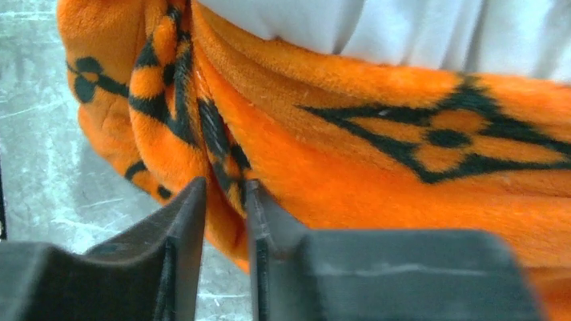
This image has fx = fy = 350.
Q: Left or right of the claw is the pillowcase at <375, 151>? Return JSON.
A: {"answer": "right"}
